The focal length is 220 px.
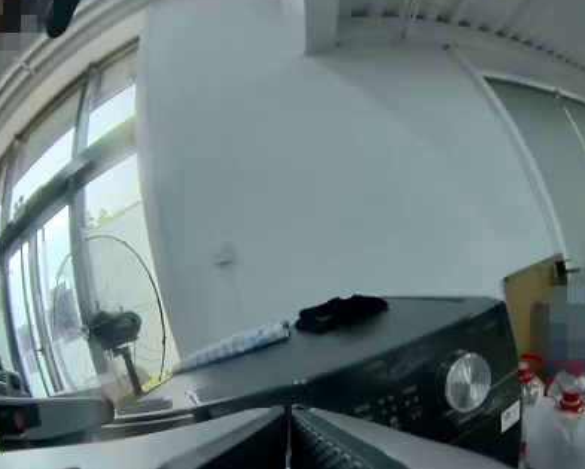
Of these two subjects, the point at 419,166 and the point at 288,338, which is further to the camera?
the point at 419,166

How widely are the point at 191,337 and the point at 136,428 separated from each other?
88.6 cm

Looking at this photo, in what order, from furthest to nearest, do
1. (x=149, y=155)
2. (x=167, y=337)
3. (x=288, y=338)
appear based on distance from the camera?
(x=149, y=155) > (x=167, y=337) > (x=288, y=338)

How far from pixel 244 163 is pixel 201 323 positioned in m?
0.830

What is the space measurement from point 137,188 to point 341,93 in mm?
1579

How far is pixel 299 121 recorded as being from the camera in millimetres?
1217

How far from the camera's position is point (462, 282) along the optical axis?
94.4 cm

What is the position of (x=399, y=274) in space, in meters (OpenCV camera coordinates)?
(0.494, 0.168, 0.971)

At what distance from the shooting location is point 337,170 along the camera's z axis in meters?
1.124

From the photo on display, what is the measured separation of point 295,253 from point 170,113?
120.5 centimetres

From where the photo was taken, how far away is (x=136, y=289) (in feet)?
3.426

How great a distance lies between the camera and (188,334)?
95.8cm

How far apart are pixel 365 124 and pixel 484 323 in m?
1.230

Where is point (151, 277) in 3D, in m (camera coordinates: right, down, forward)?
(-0.743, 0.195, 1.057)

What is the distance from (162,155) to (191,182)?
0.296 meters

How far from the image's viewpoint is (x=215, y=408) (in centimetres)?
18.0

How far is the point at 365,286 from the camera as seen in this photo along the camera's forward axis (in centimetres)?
96.6

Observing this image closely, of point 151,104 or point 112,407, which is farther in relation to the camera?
point 151,104

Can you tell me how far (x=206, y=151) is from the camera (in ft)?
3.968

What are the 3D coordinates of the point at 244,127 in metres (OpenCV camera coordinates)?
(-0.255, -0.595, 1.231)

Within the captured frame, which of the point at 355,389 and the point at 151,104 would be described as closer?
the point at 355,389

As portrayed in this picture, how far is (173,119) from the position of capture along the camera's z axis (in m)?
1.303

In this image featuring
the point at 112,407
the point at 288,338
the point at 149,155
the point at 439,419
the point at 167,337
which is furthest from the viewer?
the point at 149,155
